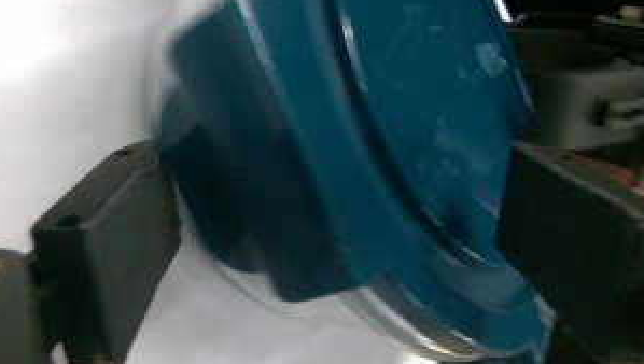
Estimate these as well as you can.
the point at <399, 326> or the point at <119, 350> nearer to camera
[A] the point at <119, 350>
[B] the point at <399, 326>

A

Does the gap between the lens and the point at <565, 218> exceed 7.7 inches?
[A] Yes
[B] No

B

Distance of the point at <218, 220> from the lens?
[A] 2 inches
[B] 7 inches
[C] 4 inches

C

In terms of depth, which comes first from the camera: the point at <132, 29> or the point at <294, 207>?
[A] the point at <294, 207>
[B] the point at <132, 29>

A

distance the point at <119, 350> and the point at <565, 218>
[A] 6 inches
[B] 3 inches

B

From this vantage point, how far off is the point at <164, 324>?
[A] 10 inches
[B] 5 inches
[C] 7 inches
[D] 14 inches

B

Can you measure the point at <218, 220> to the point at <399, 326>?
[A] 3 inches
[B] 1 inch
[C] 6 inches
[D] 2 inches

D

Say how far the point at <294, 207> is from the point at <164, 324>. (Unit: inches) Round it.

2 inches

